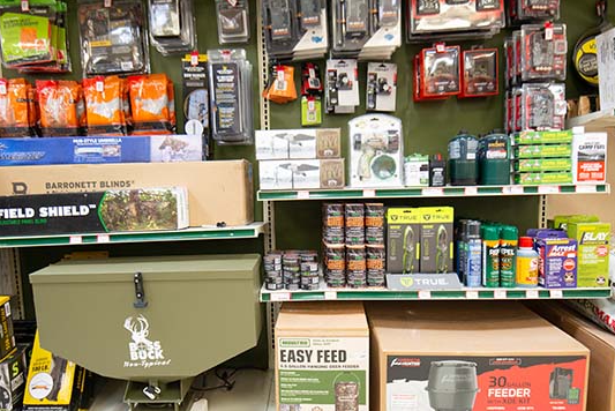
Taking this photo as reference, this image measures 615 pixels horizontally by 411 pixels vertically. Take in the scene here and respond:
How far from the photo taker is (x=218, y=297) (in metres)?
1.45

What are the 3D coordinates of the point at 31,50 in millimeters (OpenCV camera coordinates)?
(-1429, -803, 1805)

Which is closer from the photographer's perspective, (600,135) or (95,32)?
(600,135)

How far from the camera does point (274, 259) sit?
1587 millimetres

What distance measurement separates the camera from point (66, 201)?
1472 mm

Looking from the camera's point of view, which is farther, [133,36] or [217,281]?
[133,36]

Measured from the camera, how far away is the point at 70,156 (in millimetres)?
1609

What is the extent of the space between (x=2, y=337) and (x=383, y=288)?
5.50ft

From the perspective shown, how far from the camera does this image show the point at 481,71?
1.87 m

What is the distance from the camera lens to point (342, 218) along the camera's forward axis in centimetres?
159

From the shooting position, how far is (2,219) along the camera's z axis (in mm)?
1473

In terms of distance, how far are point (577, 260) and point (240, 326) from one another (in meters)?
1.41

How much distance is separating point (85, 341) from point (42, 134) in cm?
110

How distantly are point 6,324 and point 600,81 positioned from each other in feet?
9.60

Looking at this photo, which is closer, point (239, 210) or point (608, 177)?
point (239, 210)

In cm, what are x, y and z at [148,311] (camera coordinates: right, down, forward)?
(-65, 43, 145)

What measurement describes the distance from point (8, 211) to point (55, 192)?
190mm

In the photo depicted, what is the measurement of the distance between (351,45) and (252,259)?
3.72ft

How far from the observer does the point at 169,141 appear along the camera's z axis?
5.40 feet

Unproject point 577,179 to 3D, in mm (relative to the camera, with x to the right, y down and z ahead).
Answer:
(1107, -106, 1539)

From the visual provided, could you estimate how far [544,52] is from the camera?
5.84 ft
